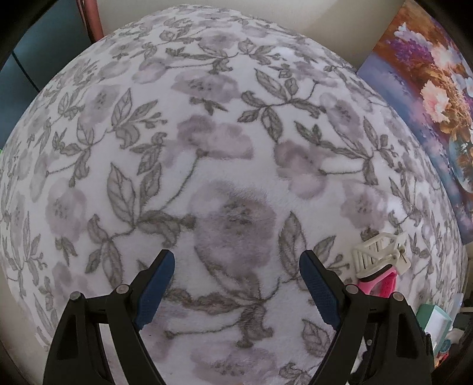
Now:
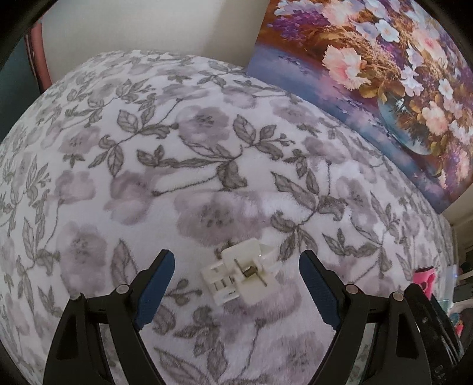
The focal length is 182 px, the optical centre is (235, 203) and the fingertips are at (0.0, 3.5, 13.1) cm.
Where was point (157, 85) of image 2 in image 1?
[286, 57]
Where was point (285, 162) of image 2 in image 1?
[395, 171]
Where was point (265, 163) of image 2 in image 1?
[385, 169]
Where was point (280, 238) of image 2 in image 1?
[392, 231]
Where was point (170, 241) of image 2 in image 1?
[333, 220]
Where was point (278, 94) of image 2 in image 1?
[383, 104]
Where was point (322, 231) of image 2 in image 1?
[408, 232]
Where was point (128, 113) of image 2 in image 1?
[268, 76]
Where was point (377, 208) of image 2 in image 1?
[433, 224]
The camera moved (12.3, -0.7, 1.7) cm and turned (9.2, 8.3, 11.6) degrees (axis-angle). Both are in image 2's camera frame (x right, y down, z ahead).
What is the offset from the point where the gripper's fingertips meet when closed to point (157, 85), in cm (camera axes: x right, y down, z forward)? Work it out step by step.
Match in image 1: (286, 57)
Lens distortion: too large to triangulate
Estimated depth ≈ 21.8 cm
Right of the camera ≈ -12.1 cm
Down from the camera ≈ -18.1 cm
Offset = (right, down, depth) - fingertips = (-12.1, -18.1, 21.8) - (0.0, 3.5, 13.1) = (-12.1, -21.6, 8.7) cm
Is that point where the fingertips would close? no
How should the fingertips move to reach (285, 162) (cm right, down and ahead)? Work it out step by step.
Match in image 1: (395, 171)
Lens distortion: too large to triangulate
Estimated depth ≈ 18.9 cm
Right of the camera ≈ 5.4 cm
Down from the camera ≈ -4.5 cm
Offset = (right, down, depth) - fingertips = (5.4, -4.5, 18.9) - (0.0, 3.5, 13.1) = (5.4, -8.0, 5.8) cm
Is that point where the fingertips would close? no
